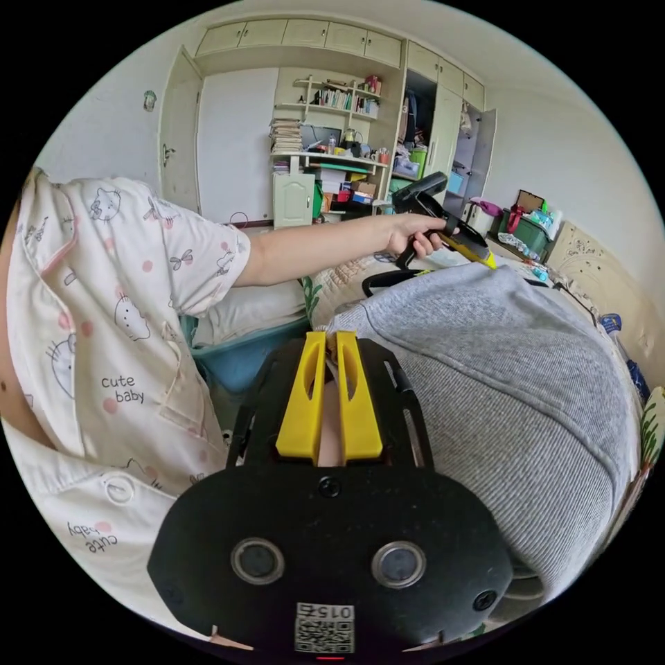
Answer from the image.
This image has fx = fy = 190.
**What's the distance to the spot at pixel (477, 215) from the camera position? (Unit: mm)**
1840 millimeters or so.

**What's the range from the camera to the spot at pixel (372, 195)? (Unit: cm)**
It's roughly 222.9 centimeters from the lens.

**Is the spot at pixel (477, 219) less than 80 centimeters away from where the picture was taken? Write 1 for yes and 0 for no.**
0

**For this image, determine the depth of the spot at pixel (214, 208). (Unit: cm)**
It's 235.9 centimeters away.

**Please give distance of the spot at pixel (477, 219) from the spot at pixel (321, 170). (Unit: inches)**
I'd say 85.9 inches.

